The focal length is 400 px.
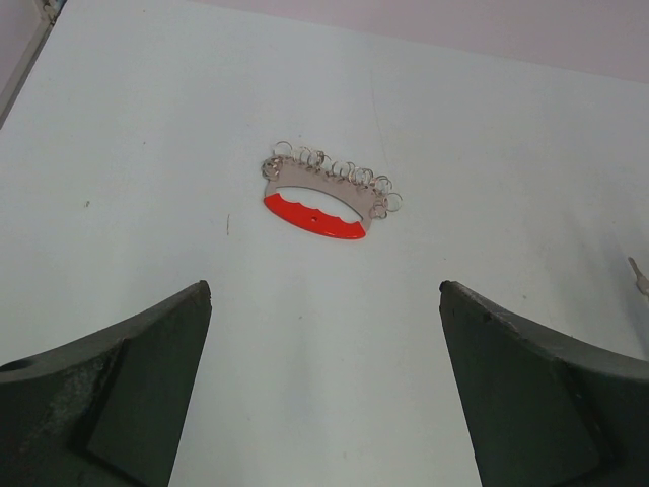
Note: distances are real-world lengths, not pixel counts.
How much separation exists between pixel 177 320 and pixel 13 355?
0.958 ft

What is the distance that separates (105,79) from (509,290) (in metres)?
0.537

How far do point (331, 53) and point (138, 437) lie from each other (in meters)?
0.600

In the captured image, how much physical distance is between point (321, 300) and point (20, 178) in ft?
1.058

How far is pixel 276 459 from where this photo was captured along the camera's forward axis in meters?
0.317

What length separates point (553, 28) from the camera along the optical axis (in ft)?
2.099

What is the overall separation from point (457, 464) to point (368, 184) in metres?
0.304

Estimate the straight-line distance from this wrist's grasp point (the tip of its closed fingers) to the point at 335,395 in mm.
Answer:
232

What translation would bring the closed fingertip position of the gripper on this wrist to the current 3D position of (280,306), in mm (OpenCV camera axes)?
(-44, 40, 231)

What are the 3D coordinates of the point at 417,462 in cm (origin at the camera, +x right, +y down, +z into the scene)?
(7.7, 18.5, 33.8)

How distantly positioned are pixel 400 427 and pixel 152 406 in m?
0.296

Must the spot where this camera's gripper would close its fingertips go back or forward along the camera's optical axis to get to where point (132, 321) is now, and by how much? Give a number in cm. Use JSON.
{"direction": "back", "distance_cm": 4.3}

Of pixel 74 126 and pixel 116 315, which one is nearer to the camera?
pixel 116 315

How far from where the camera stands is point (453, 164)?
20.73 inches

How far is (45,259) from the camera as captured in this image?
35.5cm

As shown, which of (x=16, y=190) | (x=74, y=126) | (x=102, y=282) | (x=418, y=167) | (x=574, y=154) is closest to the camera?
(x=102, y=282)

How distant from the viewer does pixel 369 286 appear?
1.351 ft

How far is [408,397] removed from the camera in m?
0.364

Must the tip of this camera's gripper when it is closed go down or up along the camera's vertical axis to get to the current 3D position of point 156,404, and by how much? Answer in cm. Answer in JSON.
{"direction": "down", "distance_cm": 2.4}

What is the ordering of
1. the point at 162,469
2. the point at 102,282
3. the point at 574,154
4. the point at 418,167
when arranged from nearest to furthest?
1. the point at 162,469
2. the point at 102,282
3. the point at 418,167
4. the point at 574,154

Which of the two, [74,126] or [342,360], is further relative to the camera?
[74,126]

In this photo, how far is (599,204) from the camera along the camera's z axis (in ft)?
1.800

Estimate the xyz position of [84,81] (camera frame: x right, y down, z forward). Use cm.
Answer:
(-28.9, -19.6, 46.5)

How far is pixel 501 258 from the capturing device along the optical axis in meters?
0.466

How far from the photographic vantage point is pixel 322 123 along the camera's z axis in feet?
1.686

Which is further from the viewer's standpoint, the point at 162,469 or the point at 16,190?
the point at 16,190

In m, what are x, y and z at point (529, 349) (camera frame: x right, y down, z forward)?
(0.043, 0.022, 0.085)
